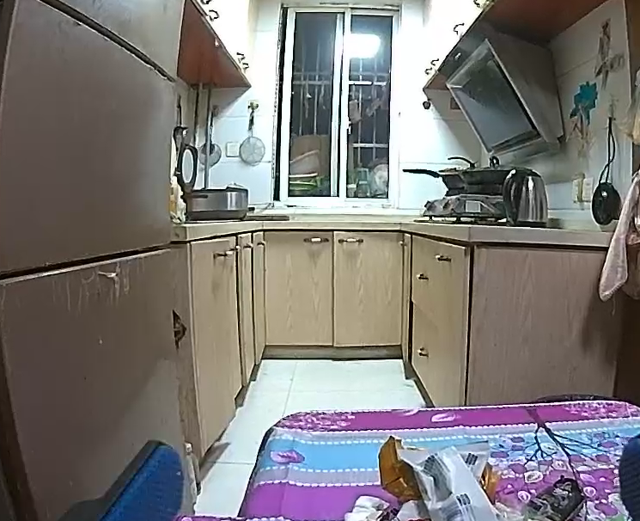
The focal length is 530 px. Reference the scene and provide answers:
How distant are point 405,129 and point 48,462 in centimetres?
321.8

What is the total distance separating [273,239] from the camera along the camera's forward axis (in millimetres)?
3062

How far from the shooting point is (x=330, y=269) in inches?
120.18

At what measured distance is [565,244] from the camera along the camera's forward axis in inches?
57.14

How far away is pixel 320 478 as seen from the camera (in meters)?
0.580

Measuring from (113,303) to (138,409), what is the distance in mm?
209

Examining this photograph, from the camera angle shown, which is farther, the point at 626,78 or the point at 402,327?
the point at 402,327

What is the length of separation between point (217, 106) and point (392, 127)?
118.4 centimetres

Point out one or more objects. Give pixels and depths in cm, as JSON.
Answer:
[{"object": "white tiled floor", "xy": [332, 388], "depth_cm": 255.5}]

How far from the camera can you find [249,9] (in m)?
3.127

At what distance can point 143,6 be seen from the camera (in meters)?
0.846

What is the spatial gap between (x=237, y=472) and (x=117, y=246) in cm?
112.1

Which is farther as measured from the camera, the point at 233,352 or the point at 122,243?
the point at 233,352

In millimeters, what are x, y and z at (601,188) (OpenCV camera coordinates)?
(970, -266, 1635)

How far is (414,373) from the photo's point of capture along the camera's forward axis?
102.33 inches

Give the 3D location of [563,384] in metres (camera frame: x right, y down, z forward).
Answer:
(0.760, 0.389, 1.498)

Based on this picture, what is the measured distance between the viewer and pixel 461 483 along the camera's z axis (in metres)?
0.397

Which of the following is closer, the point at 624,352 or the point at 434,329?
the point at 624,352
